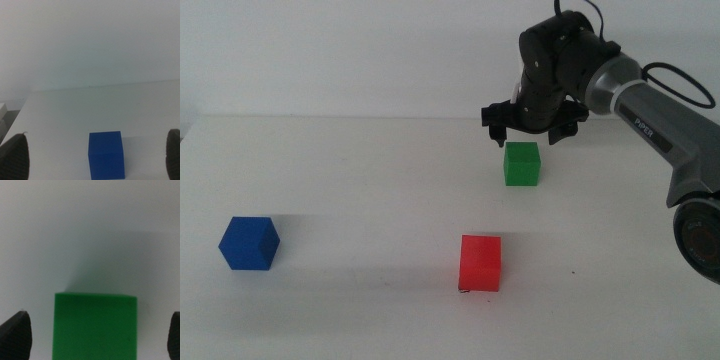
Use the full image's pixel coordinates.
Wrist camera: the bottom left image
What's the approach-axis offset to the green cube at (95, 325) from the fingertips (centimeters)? 1.9 centimeters
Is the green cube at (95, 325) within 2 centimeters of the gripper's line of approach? Yes
